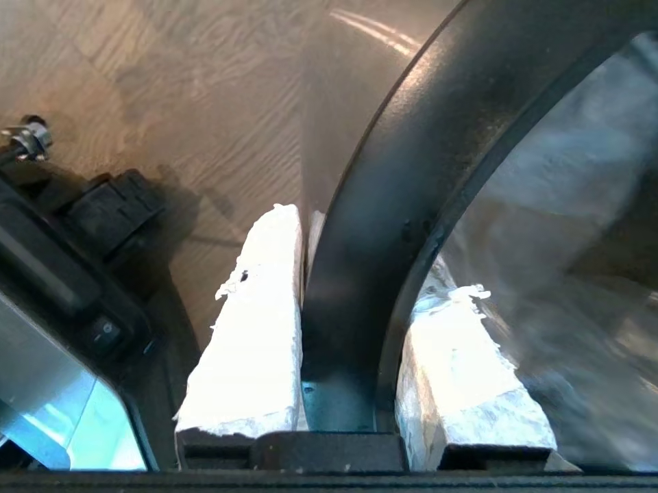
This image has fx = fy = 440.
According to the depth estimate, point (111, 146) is 49.5 cm from the camera.
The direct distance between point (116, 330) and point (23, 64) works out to 34.2 cm.
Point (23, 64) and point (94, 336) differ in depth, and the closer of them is point (94, 336).
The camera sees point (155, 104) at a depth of 47.3 cm.
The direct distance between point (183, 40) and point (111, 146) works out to 14.8 cm.
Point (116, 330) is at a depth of 33.4 cm.
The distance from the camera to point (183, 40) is 44.4 cm.
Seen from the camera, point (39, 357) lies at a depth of 29.4 cm.
